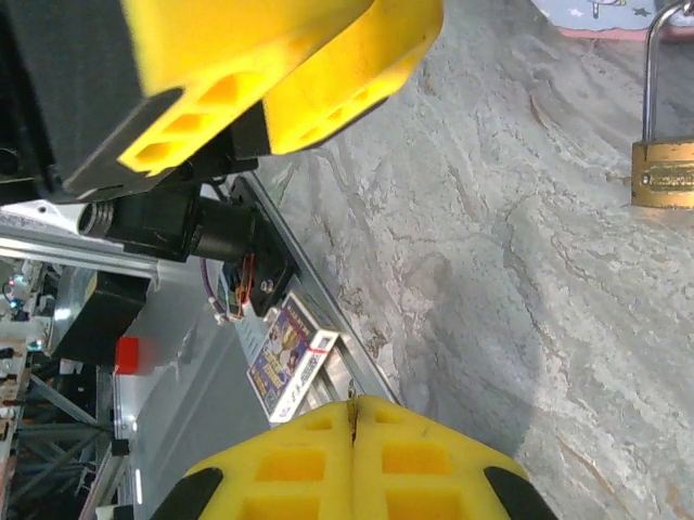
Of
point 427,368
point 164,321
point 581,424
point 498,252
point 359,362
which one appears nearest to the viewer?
point 581,424

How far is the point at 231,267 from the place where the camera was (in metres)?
0.471

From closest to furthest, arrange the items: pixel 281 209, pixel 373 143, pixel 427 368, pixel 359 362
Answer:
1. pixel 427 368
2. pixel 359 362
3. pixel 373 143
4. pixel 281 209

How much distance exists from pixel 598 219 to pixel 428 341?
0.114 metres

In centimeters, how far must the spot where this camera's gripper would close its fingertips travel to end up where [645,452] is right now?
13.9

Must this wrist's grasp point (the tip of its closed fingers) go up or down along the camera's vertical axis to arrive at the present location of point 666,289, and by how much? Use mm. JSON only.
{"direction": "up", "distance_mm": 24}

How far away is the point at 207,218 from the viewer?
0.409 metres

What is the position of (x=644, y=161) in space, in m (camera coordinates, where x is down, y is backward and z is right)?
(-0.038, -0.164, 0.116)

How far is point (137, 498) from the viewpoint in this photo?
64.7 centimetres

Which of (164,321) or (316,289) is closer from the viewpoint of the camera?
(316,289)

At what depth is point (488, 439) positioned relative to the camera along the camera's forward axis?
21.4 centimetres

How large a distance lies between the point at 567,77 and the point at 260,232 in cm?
30.9

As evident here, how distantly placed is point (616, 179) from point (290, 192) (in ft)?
0.997

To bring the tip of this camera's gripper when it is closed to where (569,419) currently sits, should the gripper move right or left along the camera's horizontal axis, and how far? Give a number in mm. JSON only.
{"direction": "right", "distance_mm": 97}

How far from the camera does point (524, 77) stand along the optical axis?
238mm

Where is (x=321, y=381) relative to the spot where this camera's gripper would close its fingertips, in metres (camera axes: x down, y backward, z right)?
(0.059, -0.234, -0.022)

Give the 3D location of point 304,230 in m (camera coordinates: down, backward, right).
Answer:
(-0.027, -0.396, -0.042)

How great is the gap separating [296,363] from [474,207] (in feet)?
0.578

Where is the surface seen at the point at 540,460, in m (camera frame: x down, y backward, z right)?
(0.092, -0.192, 0.088)

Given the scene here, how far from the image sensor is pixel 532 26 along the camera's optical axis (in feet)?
0.785

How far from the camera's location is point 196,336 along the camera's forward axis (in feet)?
1.869

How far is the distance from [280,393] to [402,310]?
12.7cm

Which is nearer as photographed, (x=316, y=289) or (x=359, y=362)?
(x=359, y=362)

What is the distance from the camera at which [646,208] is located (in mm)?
178

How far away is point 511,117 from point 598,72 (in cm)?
4.7

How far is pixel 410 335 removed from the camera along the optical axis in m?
0.268
